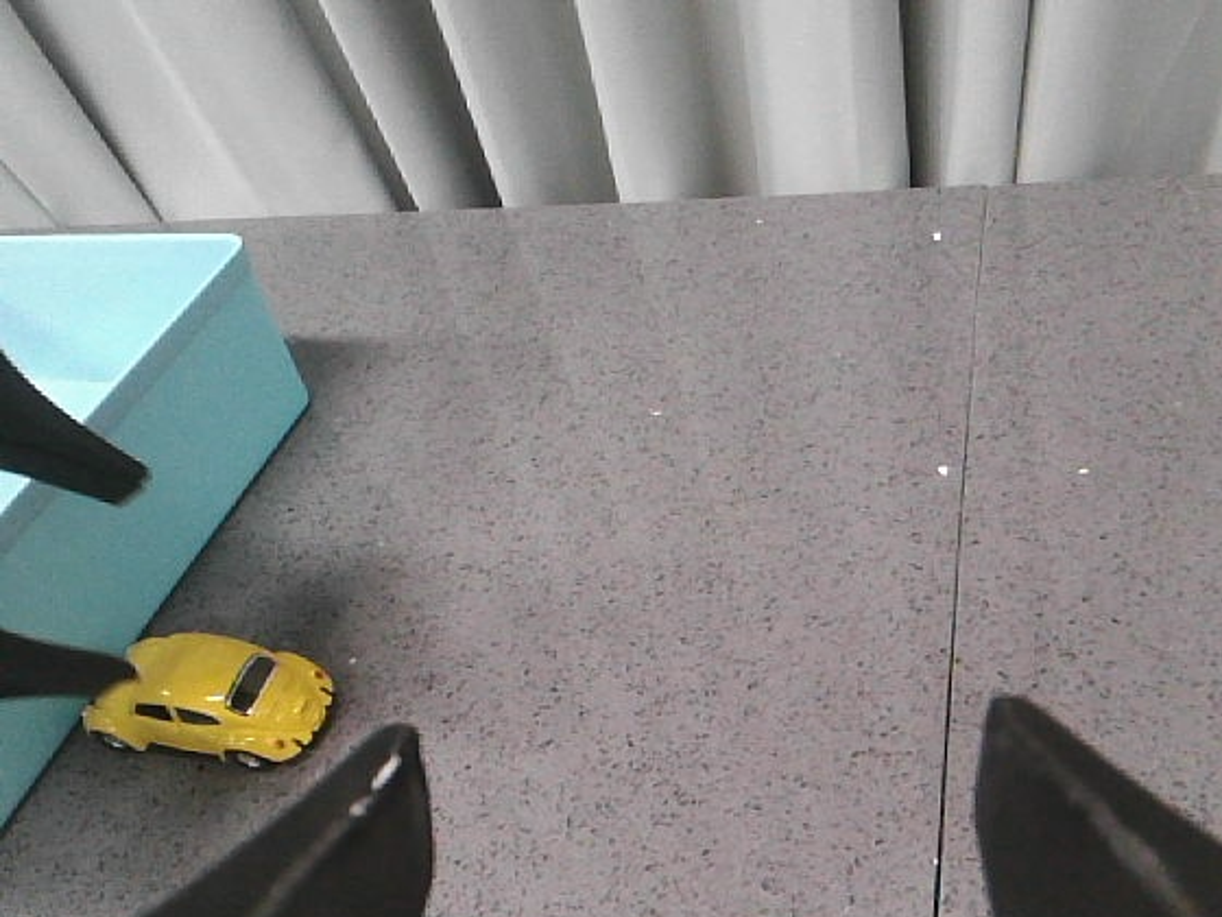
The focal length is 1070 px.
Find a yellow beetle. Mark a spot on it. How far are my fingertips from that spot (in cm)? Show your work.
Where the fingertips would meet: at (719, 793), depth ≈ 11.7 cm
Yellow beetle: at (225, 697), depth ≈ 42.1 cm
Forward = object depth − fingertip depth = 42.1 − 11.7 = 30.4 cm
Right of the fingertips ≈ -18.4 cm
Down from the fingertips ≈ 4.5 cm
Straight-line distance = √(forward² + right² + down²) = √(30.4² + (-18.4)² + 4.5²) = 35.8 cm
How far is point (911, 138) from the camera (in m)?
0.642
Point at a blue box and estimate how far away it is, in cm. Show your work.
Position in the image: (201, 365)
Edge pixels: (153, 234), (153, 612)
Apparent size = 612 − 234 = 378 px
Actual size ≈ 19.5 cm
Distance = focal length × actual size ÷ apparent size = 1070 × 19.5 ÷ 378 = 55.2 cm
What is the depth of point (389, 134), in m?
0.698
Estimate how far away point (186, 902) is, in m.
0.079
